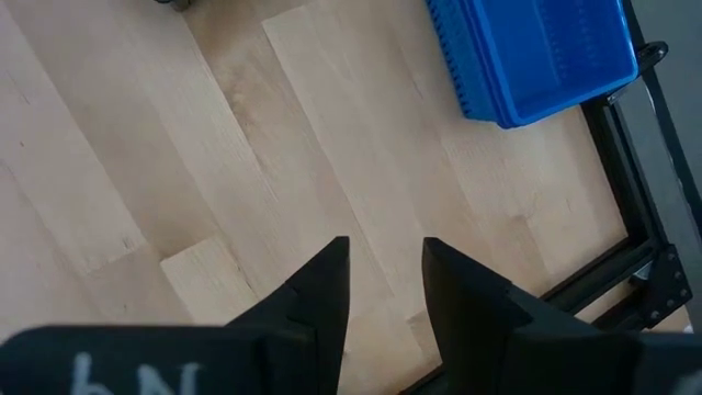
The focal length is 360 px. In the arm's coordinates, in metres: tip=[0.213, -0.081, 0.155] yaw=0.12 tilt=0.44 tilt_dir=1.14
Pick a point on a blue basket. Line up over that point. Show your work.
Blue basket: pixel (540, 55)
Spot straight below the gripper: (311, 224)
Error right in the picture ≈ 0.191 m
Error up in the picture ≈ 0.141 m
Picture right, in the arm's axes = (cos(yaw), sin(yaw)) = (cos(0.12), sin(0.12)) = (0.993, 0.120)
Picture up, in the arm's axes = (-sin(yaw), cos(yaw)) = (-0.120, 0.993)
Move = error right × picture right + error up × picture up = 0.191 × (0.993, 0.120) + 0.141 × (-0.120, 0.993) = (0.173, 0.163) m
Goal = tip + move = (0.213, -0.081) + (0.173, 0.163) = (0.386, 0.082) m
Length of the move = √(0.173² + 0.163²) = 0.238 m
Lined up to begin with (within 0.02 m)? 0.238 ≥ 0.02, so no
